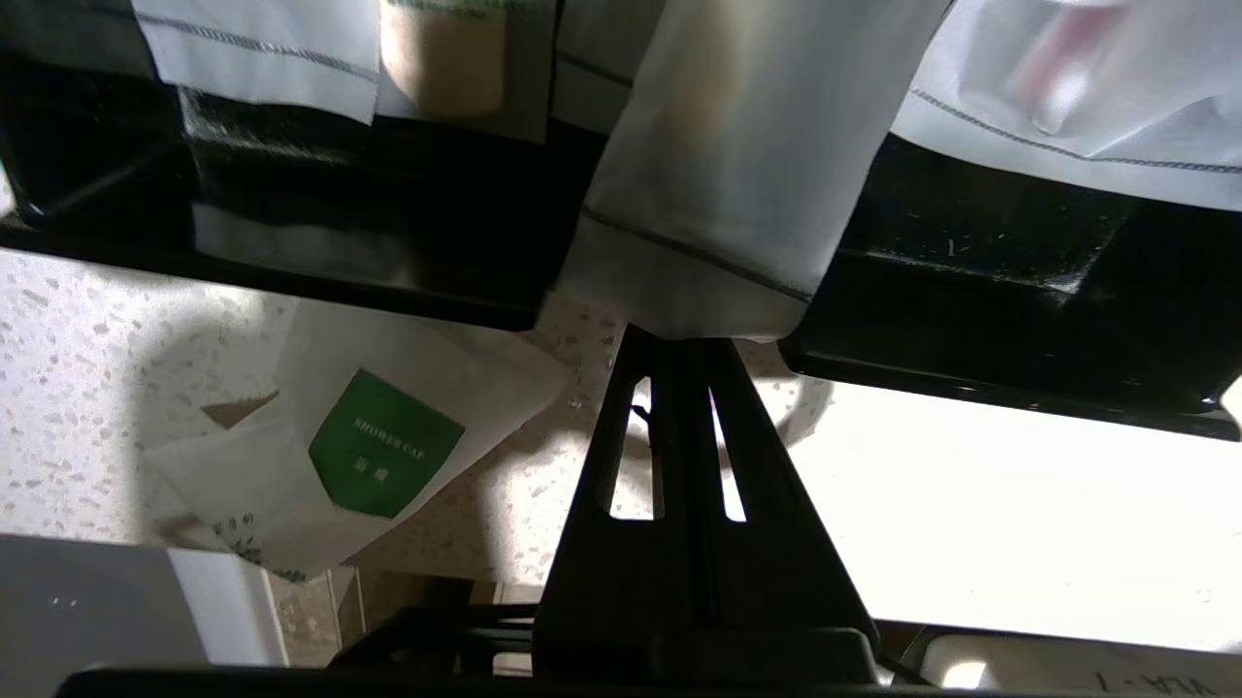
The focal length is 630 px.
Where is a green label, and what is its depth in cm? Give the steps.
Position in the image: (385, 439)
Edge pixels: (343, 507), (412, 397)
Span in pixels = sqrt((412 - 343)^2 + (507 - 397)^2) = 130 px
Physical span: about 3.0 cm
Depth = focal length * physical span / span in pixels = 630 * 3.0 / 130 = 14.5 cm
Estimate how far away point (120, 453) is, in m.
0.191
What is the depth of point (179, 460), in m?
0.153
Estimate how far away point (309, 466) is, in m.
0.145
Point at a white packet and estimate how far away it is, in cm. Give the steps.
Position in the image: (269, 51)
Edge pixels: (154, 62), (377, 62)
Span in pixels = 377 - 154 = 223 px
Physical span: about 4.1 cm
Depth = focal length * physical span / span in pixels = 630 * 4.1 / 223 = 11.6 cm
